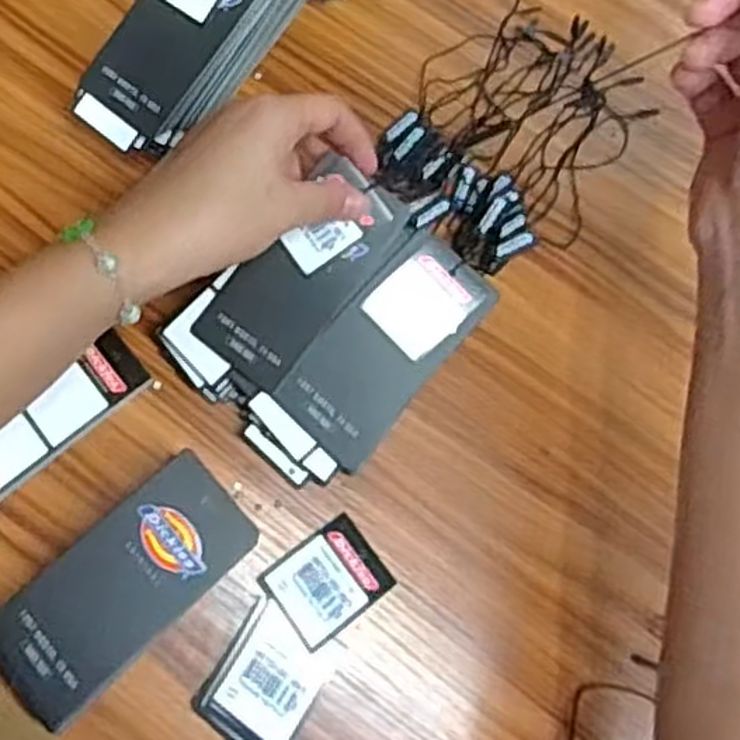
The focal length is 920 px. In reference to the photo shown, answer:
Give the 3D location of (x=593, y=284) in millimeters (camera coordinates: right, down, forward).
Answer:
(111, -48, 492)

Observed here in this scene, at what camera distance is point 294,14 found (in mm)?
482

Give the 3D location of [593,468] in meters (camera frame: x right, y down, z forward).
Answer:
(0.101, 0.041, 0.470)

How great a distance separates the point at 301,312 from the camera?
42.9 centimetres

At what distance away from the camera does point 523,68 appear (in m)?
0.521

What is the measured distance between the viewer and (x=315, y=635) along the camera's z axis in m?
0.420

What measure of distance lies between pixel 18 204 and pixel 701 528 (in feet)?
1.091

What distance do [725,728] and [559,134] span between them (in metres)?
0.302

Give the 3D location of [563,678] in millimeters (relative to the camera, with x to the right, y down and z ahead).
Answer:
(79, 128, 445)

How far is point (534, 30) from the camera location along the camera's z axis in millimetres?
531

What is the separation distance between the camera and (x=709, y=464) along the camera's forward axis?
1.133ft

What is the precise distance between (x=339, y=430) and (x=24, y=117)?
0.756 feet

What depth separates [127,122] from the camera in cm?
42.3

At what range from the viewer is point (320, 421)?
1.424 ft

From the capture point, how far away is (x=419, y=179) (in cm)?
48.7

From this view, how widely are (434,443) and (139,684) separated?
170 mm
